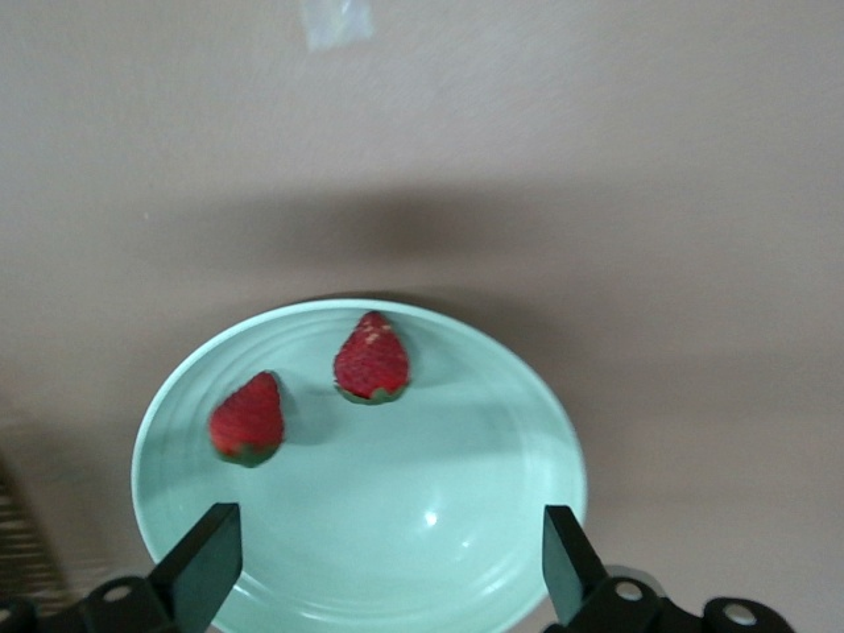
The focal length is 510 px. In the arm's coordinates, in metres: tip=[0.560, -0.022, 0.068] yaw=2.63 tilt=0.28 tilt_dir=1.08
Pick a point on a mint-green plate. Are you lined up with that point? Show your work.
Mint-green plate: pixel (393, 514)
Going straight down, the gripper lands at: (401, 401)
Gap right in the image: about -0.006 m
Gap up in the image: about -0.063 m
Image right, in the arm's axes = (cos(yaw), sin(yaw)) = (cos(2.63), sin(2.63)) = (-0.872, 0.490)
Image up, in the arm's axes = (-sin(yaw), cos(yaw)) = (-0.490, -0.872)
Move = gap right * image right + gap up * image up = -0.006 * (-0.872, 0.490) + (-0.063) * (-0.490, -0.872) = (0.036, 0.052) m
Goal = tip + move = (0.560, -0.022) + (0.036, 0.052) = (0.596, 0.030) m
Distance to move = sqrt(0.036^2 + 0.052^2) = 0.063 m
Lined up (within 0.02 m)? 0.063 >= 0.02, so no
